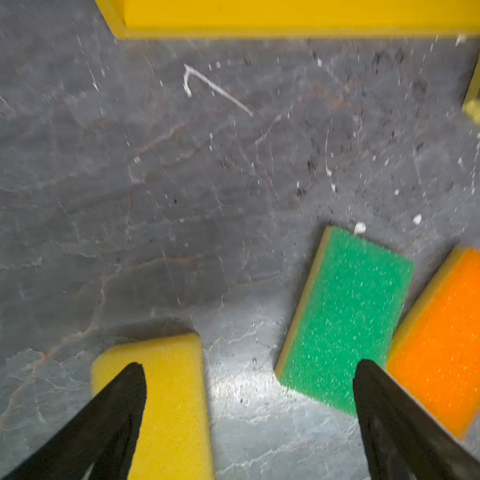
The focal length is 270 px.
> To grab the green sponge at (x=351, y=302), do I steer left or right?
Right.
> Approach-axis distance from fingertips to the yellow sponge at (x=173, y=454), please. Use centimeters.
3.2 centimeters.
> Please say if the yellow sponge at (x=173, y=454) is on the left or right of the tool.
Left.
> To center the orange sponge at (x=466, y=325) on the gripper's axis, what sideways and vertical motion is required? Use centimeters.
Right by 16.3 centimeters and down by 6.3 centimeters.
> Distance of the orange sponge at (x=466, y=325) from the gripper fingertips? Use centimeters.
19.4 centimeters.
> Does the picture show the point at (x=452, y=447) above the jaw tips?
No.
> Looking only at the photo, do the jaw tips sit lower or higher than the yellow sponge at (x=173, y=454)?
Higher.
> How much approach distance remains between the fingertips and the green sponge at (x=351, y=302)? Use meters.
0.091 meters.
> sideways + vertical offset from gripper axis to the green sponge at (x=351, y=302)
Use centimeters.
Right by 7.6 centimeters and down by 4.6 centimeters.
